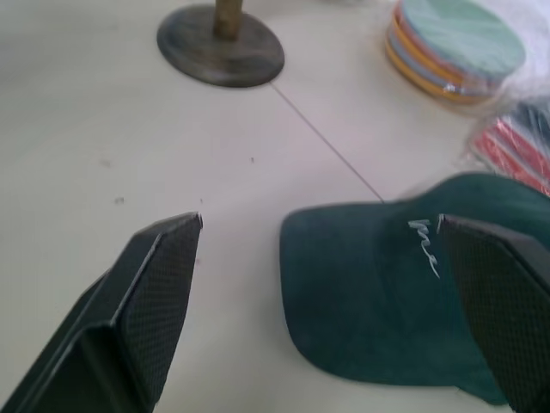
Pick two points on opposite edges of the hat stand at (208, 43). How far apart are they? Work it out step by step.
True span ≈ 16.0 cm
Edges: (158, 43), (279, 43)
Span in pixels = 279 - 158 = 121 px
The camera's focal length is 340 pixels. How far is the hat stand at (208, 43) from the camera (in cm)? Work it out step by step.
Distance = focal length × true span / span in pixels = 340 × 16.0 / 121 = 45.0 cm
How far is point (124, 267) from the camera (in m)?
0.068
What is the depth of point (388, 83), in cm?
49.8
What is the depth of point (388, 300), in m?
0.252
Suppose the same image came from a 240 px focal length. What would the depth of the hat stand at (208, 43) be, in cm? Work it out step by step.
Distance = focal length × true span / span in pixels = 240 × 16.0 / 121 = 31.7 cm
